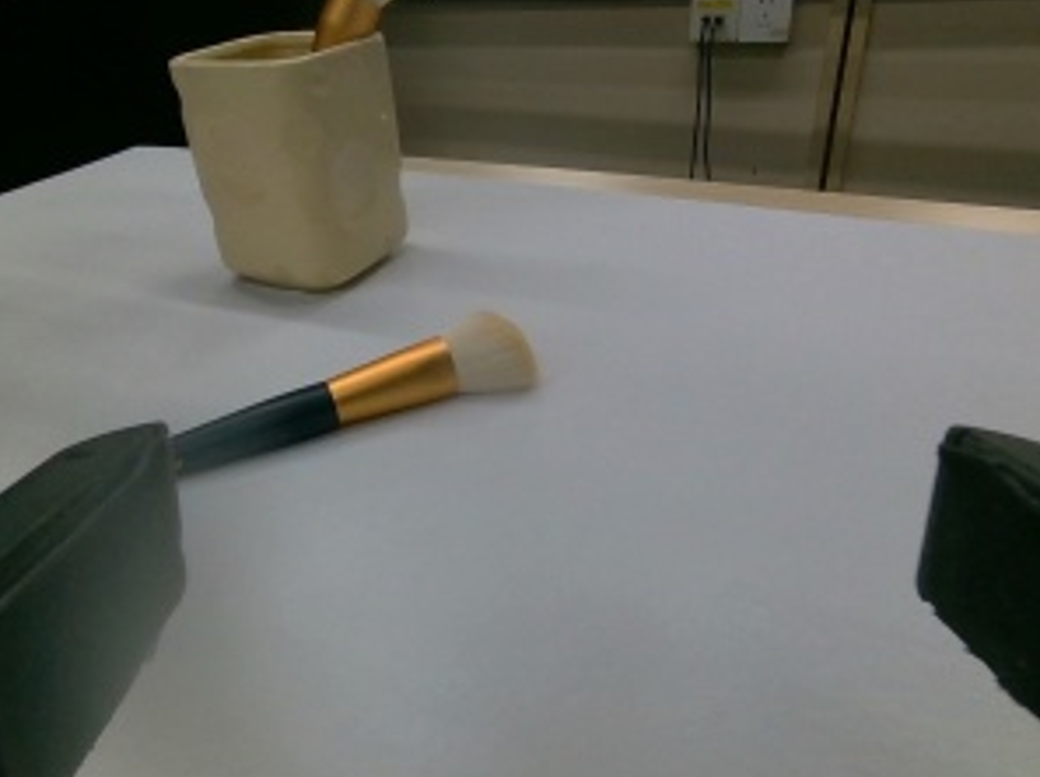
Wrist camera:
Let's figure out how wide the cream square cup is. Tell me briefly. Around 98 mm, I'd say.
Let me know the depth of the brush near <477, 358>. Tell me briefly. Maybe 280 mm.
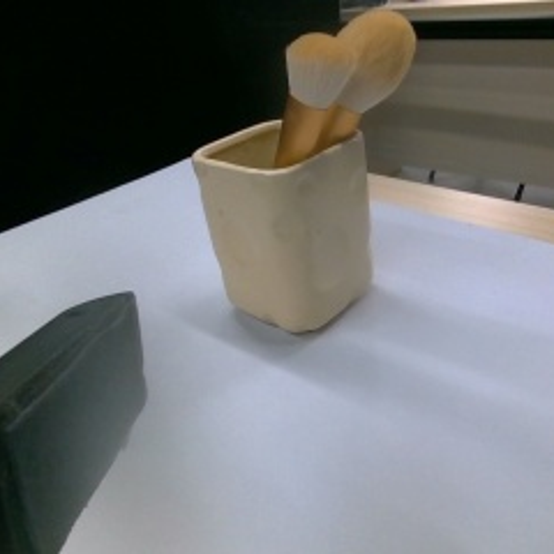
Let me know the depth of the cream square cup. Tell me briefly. Maybe 261 mm.
